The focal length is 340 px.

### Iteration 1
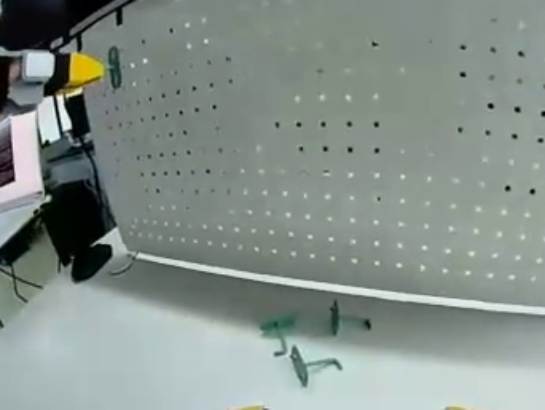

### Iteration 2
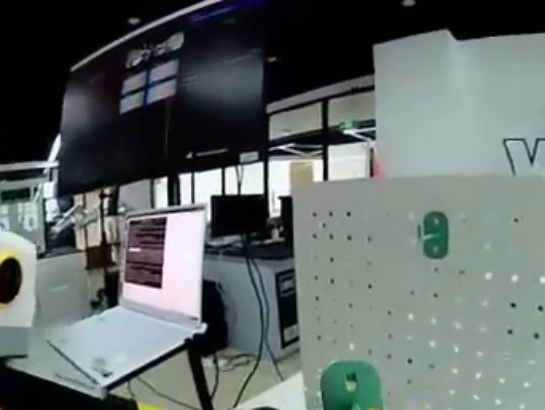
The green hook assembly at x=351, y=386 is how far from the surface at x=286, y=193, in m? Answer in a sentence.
The real-world distance between the surface at x=286, y=193 and the green hook assembly at x=351, y=386 is approximately 4.415 meters.
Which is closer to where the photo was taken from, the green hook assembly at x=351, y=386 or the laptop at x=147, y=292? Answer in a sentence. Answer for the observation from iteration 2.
Of the two, the green hook assembly at x=351, y=386 and the laptop at x=147, y=292, the one nearest the camera is the green hook assembly.
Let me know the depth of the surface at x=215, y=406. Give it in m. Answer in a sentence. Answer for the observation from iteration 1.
By my estimate, the surface at x=215, y=406 is 0.276 meters from the camera.
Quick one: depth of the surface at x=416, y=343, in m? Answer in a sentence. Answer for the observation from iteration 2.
The estimated depth of the surface at x=416, y=343 from the camera is 0.300 meters.
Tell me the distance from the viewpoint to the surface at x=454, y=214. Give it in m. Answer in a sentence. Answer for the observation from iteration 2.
From the lens, the surface at x=454, y=214 is about 0.271 meters away.
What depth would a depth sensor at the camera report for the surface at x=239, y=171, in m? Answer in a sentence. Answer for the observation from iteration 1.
The camera sees the surface at x=239, y=171 at a depth of 0.390 meters.
